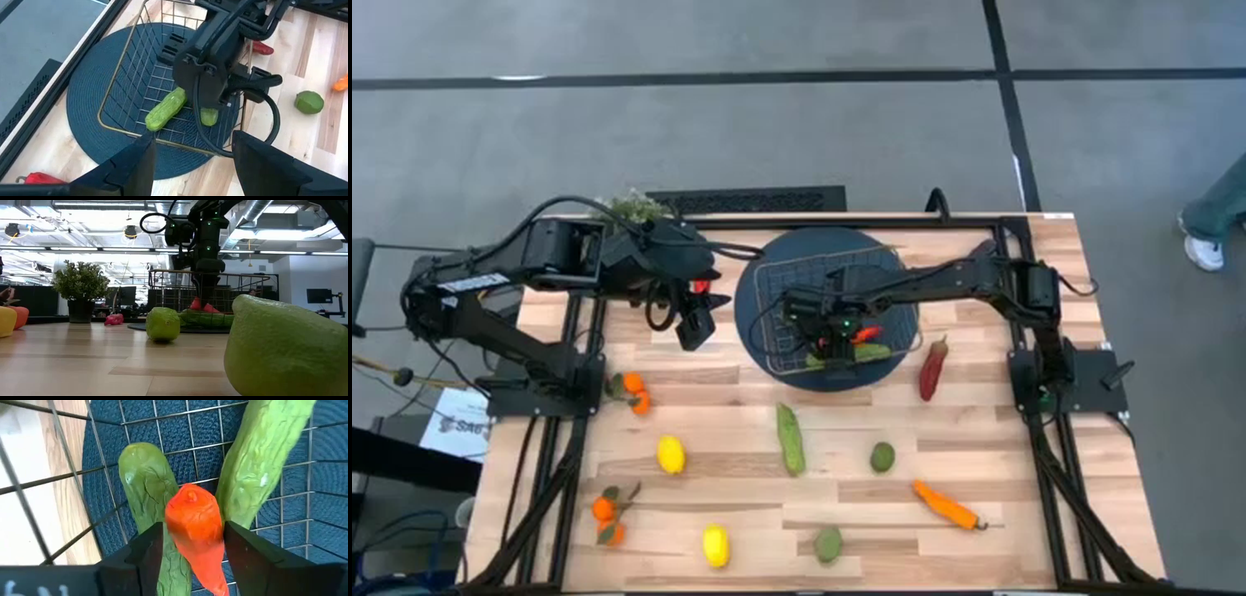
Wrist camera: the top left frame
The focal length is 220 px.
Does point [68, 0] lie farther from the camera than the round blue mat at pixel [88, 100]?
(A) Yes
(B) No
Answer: A
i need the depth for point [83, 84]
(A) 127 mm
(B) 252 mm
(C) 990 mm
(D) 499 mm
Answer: D
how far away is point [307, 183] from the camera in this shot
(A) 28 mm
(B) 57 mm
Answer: B
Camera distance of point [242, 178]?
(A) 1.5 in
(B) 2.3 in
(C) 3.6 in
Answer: C
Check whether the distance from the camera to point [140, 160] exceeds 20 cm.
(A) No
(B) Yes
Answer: A
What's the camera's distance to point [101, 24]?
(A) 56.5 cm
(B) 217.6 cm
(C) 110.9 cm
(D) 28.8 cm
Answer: A
